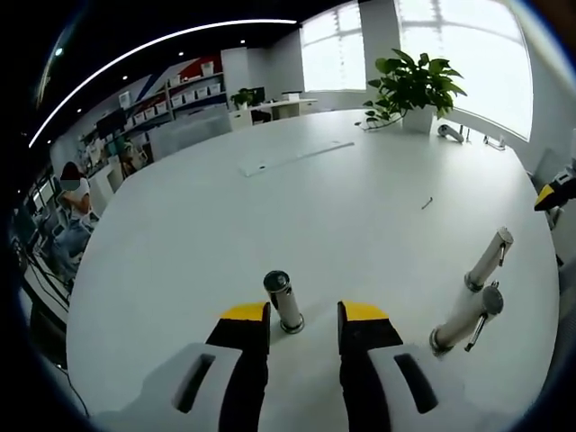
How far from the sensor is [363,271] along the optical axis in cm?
16.2

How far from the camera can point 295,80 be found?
138.90 inches

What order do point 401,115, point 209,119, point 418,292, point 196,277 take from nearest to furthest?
point 418,292
point 196,277
point 401,115
point 209,119

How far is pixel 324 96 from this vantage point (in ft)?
10.289

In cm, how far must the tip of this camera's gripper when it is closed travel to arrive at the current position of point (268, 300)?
4.5

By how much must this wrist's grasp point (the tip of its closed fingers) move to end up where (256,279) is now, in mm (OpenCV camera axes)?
(-44, -4, 51)

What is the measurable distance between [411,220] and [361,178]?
123 millimetres

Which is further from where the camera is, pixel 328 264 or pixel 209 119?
pixel 209 119

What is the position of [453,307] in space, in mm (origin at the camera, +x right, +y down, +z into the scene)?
(134, 77, 113)

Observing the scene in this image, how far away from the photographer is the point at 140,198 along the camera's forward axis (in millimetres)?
354

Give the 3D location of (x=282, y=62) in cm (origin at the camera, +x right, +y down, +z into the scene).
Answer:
(-44.4, -389.6, 353.1)

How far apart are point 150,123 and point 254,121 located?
2.856 meters

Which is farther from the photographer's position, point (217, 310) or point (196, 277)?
point (196, 277)

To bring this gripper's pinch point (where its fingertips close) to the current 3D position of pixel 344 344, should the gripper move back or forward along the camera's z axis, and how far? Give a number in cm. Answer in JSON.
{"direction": "back", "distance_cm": 4.2}

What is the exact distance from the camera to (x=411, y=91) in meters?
0.489

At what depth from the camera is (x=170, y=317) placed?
0.131 metres

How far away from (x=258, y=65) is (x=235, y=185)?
551.5cm

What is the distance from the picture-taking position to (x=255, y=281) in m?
0.164

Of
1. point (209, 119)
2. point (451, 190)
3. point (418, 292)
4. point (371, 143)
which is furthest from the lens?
point (209, 119)

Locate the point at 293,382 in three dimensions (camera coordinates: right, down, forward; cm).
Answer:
(-0.4, 10.9, 9.3)

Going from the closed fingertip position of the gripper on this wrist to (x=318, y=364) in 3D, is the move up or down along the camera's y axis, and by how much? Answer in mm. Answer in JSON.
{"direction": "down", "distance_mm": 41}

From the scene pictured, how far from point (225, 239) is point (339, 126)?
2.088 feet

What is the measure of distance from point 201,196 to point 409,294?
33.7 centimetres

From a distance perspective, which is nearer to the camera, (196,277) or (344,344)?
(344,344)

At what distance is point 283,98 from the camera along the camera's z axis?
336.0 cm

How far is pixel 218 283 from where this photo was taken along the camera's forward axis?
16.3cm

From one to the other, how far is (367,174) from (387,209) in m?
0.106
